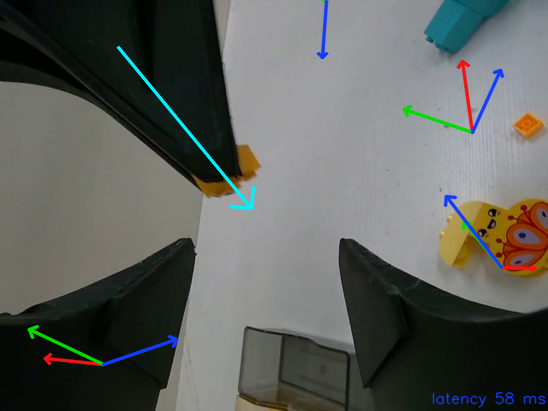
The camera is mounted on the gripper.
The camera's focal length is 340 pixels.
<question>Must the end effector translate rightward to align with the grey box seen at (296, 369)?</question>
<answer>Yes.</answer>
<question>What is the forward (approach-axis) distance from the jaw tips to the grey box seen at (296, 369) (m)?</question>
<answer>0.031</answer>
